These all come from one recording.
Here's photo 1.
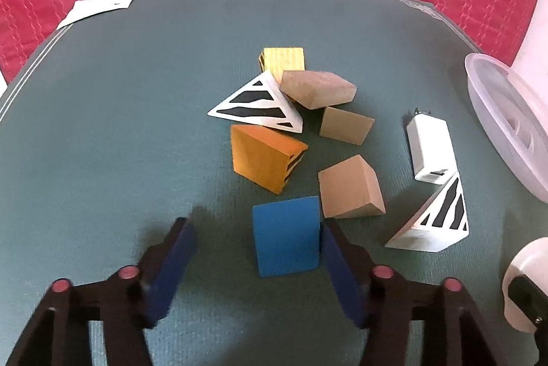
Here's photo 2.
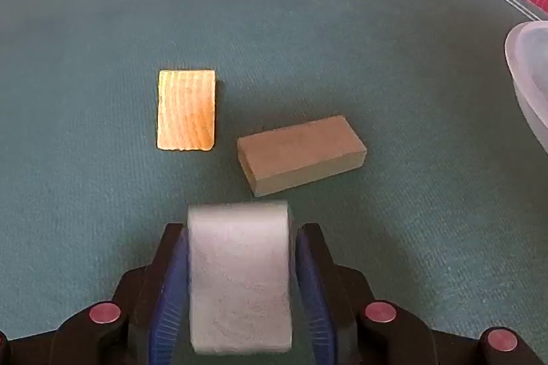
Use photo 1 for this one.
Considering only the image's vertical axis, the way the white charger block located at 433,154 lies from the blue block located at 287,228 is up.
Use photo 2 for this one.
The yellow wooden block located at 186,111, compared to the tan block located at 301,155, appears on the left side in the image.
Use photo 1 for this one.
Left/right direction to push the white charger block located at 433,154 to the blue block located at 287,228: left.
